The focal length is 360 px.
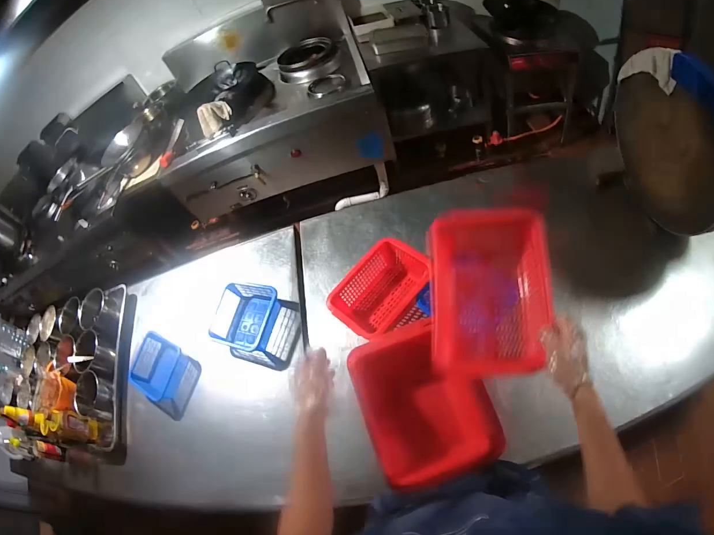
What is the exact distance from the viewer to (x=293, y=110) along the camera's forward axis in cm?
151.9

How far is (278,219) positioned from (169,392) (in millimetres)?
1331

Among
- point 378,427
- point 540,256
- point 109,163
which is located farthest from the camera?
point 109,163

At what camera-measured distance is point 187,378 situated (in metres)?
0.883

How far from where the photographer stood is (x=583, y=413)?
37.9cm

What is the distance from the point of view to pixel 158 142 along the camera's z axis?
1626 mm

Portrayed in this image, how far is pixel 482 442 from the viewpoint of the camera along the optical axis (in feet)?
1.679

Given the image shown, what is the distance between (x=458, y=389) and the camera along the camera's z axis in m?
0.576

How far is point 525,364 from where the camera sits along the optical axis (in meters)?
0.546

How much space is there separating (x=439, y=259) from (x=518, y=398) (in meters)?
0.357

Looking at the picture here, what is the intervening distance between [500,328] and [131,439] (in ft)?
3.558

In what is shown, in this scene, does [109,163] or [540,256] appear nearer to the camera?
[540,256]

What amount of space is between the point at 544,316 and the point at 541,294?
0.116 feet

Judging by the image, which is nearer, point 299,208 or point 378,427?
point 378,427

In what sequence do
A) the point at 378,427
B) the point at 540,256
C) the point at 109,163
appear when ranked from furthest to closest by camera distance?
the point at 109,163 > the point at 378,427 > the point at 540,256

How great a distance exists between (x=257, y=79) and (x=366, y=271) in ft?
5.001

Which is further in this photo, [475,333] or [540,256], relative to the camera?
[475,333]

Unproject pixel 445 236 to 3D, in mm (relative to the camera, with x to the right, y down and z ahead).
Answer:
(150, -54, 592)

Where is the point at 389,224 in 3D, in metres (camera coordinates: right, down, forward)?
(0.090, -0.120, 0.980)

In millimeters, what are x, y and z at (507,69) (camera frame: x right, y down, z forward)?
(782, -1053, 1530)

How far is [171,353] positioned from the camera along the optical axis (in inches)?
35.89

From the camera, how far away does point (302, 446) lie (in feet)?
1.565

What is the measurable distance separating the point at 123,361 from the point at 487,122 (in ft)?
6.838
